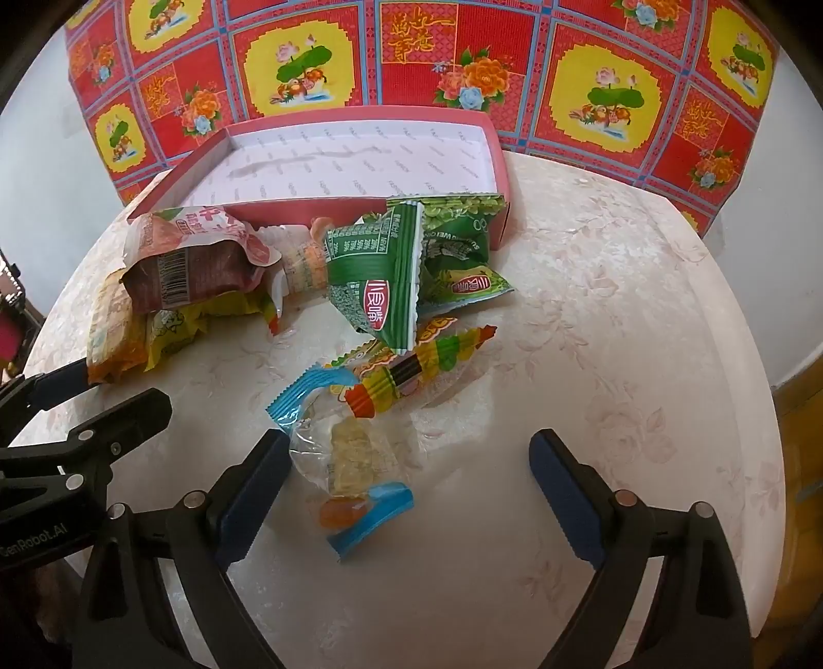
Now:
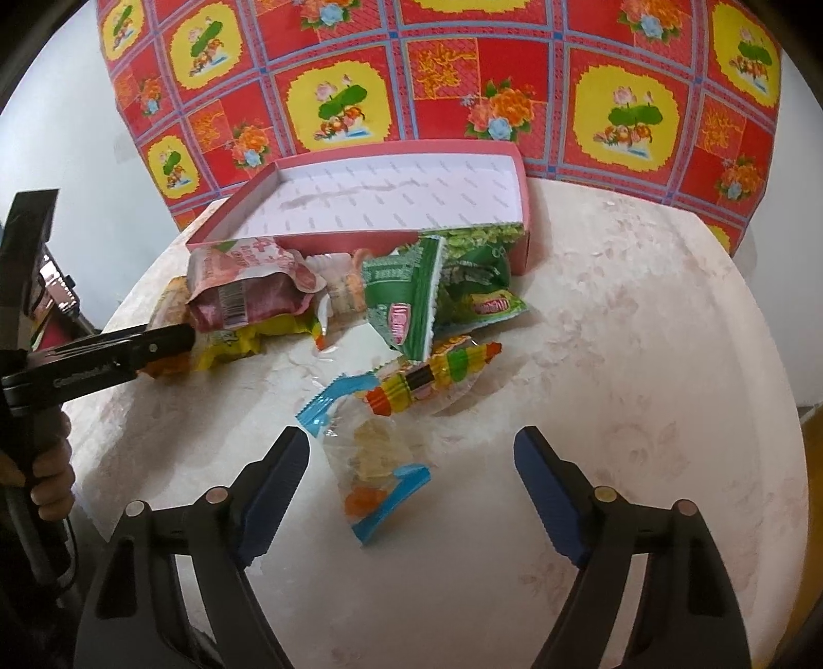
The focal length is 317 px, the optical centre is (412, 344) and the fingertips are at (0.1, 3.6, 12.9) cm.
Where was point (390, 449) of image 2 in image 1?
[371, 455]
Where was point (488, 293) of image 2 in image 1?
[467, 269]
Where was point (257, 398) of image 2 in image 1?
[209, 394]
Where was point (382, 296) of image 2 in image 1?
[353, 271]
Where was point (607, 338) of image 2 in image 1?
[589, 320]
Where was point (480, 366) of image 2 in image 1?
[469, 353]
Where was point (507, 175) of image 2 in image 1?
[477, 146]
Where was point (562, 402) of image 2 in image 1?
[548, 389]
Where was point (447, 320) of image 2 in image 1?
[422, 299]
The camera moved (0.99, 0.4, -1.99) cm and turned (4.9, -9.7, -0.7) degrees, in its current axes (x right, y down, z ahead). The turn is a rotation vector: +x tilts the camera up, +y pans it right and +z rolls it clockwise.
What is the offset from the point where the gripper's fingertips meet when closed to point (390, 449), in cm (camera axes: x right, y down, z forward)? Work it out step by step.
Match in image 1: (371, 455)
Lens distortion: small
Without the rotation = (371, 455) rotated by (-4.9, 9.7, 0.7) degrees = (423, 485)
Shift in y = 485 - 449 = 36 px
Pixels from centre = 485 - 344 = 141 px
Depth = (focal length * move down - pixels from centre * move ahead) / shift = (317 * 0.4 - 141 * (-1.99)) / 36 = (126.8 - (-280.59)) / 36 = 407.39 / 36 = 11.3 cm
Right of the camera: about -0.8 cm
Down from the camera: about 3.9 cm
Offset = (right, down, depth) - fingertips = (-0.8, 3.9, 11.3) - (0.1, 3.6, 12.9) = (-0.9, 0.3, -1.6) cm
Between the fingers? yes
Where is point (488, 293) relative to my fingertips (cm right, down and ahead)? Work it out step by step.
Match in image 1: (467, 269)
Lens distortion: small
Without the rotation = (467, 269) rotated by (-4.9, 9.7, 0.7) degrees = (524, 295)
Shift in x = 524 - 488 = 36 px
Pixels from centre = 524 - 412 = 112 px
Depth = (focal length * move right - pixels from centre * move ahead) / shift = (317 * 0.99 - 112 * (-1.99)) / 36 = (313.83 - (-222.88)) / 36 = 536.71 / 36 = 14.9 cm
Right of the camera: about 3.7 cm
Down from the camera: about -2.5 cm
Offset = (right, down, depth) - fingertips = (3.7, -2.5, 14.9) - (0.1, 3.6, 12.9) = (3.6, -6.1, 2.0) cm
Between the fingers? no
